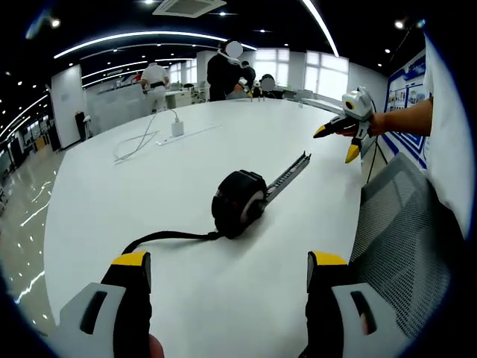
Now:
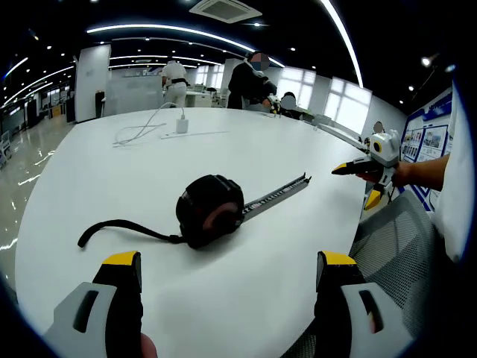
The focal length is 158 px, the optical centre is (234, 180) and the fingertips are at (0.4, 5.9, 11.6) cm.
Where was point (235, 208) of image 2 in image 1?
[261, 195]
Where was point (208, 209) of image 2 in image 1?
[243, 202]
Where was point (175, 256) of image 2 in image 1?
[216, 252]
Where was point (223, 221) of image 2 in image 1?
[254, 209]
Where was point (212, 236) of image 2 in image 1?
[245, 224]
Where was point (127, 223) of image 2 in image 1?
[164, 233]
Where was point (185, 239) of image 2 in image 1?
[223, 233]
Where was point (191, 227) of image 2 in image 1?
[227, 221]
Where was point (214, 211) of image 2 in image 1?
[247, 202]
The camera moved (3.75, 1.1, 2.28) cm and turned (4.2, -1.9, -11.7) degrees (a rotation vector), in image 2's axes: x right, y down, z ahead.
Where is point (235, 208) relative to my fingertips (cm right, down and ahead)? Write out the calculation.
Match in image 1: (261, 195)
Lens distortion: small
Without the rotation = (261, 195) rotated by (-4.2, 1.9, 11.7) degrees = (262, 213)
Disparity in x = 262 − 235 = 27 px
Pixels from centre = 262 − 234 = 28 px
Depth = (focal length × move right − pixels from centre × move ahead) ÷ disparity = (158 × 3.75 − 28 × 2.28) ÷ 27 = (592.5 − 63.84) ÷ 27 = 528.66 ÷ 27 = 19.6 cm
Right of the camera = (x − centre x) × depth ÷ focal length = (235 − 234) × 19.6 ÷ 158 = 0.1 cm
Down from the camera = (y − centre y) × depth ÷ focal length = (208 − 180) × 19.6 ÷ 158 = 3.5 cm
Offset = (right, down, depth) − fingertips = (0.1, 3.5, 19.6) − (0.4, 5.9, 11.6) = (-0.3, -2.4, 8.0) cm
Would closing now pinch that exact spot? no
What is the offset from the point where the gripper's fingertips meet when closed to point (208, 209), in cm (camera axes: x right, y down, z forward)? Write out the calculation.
Match in image 1: (243, 202)
Lens distortion: small
Without the rotation = (243, 202) rotated by (-4.2, 1.9, 11.7) degrees = (242, 216)
Disparity in x = 242 − 208 = 34 px
Pixels from centre = 242 − 234 = 8 px
Depth = (focal length × move right − pixels from centre × move ahead) ÷ disparity = (158 × 3.75 − 8 × 2.28) ÷ 34 = (592.5 − 18.24) ÷ 34 = 574.26 ÷ 34 = 16.9 cm
Right of the camera ≈ -2.9 cm
Down from the camera ≈ 3.2 cm
Offset = (right, down, depth) − fingertips = (-2.9, 3.2, 16.9) − (0.4, 5.9, 11.6) = (-3.3, -2.7, 5.3) cm
Would closing now pinch that exact spot? no
